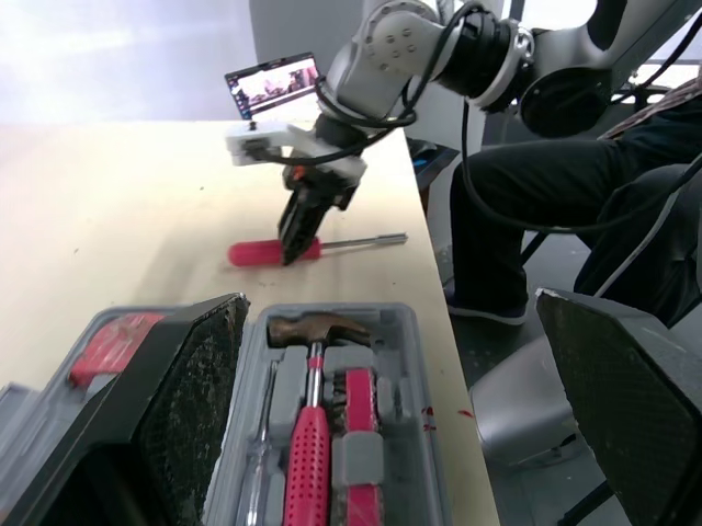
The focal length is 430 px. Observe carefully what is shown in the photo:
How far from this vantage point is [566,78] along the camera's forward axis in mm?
295

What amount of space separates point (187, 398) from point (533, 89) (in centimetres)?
32.2

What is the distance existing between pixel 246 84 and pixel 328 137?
2.279 feet

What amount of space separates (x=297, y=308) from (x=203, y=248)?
0.482 ft

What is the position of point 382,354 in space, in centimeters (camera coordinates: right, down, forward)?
(2.0, 6.1, 29.7)

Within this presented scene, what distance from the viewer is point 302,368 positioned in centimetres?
28.2

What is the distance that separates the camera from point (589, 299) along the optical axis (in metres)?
0.088

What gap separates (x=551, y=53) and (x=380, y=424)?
27.6 centimetres

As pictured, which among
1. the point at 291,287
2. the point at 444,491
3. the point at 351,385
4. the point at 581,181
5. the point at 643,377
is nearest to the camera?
the point at 643,377

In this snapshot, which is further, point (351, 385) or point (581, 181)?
point (581, 181)

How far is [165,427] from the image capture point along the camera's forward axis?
61 millimetres

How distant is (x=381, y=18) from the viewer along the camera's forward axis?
0.930 ft

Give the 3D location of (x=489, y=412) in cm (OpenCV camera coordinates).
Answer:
(13.5, 14.5, 42.2)

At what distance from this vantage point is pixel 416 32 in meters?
0.284

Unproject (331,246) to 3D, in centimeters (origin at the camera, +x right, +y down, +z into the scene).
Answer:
(-2.0, -1.9, 41.6)

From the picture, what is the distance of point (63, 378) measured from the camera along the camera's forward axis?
0.903ft

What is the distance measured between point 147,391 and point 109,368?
0.259 m

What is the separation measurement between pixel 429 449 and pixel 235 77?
35.27 inches

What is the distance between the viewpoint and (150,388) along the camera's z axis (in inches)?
2.40

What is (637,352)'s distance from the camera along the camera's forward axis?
0.225ft

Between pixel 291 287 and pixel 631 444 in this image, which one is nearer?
pixel 631 444

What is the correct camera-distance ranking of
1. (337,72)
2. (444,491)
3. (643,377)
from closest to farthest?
(643,377), (444,491), (337,72)

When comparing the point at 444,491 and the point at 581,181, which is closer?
the point at 444,491
